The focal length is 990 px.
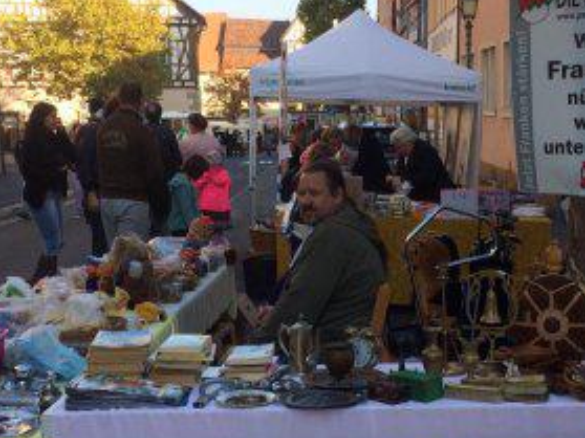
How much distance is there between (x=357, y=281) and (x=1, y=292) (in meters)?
2.01

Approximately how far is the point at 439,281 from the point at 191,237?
348 centimetres

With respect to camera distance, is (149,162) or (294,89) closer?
(149,162)

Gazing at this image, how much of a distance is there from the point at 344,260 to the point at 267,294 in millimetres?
4015

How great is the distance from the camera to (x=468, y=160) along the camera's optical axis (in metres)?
13.3

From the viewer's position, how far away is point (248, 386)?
337 centimetres

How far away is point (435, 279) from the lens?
3.79 m

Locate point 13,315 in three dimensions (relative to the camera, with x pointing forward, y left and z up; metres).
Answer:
(4.56, 1.25, -0.44)

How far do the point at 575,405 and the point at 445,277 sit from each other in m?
0.83

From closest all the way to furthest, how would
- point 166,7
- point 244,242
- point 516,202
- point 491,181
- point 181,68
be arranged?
point 516,202 < point 244,242 < point 491,181 < point 181,68 < point 166,7

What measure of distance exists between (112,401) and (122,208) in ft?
15.4

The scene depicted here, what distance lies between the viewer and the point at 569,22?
4175 mm

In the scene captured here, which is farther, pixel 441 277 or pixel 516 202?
pixel 516 202

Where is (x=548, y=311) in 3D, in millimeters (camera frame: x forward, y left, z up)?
(3310, -872, -314)

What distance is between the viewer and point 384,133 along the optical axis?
1011 inches

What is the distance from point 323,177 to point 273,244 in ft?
15.6

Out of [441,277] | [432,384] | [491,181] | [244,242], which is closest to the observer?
[432,384]

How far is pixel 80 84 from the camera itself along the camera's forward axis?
38488 mm

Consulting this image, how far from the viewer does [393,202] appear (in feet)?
28.8

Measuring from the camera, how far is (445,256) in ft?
12.9

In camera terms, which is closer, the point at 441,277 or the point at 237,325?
the point at 441,277

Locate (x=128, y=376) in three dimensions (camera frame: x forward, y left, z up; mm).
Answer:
(3446, 560, -543)

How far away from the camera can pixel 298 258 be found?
4.19 metres
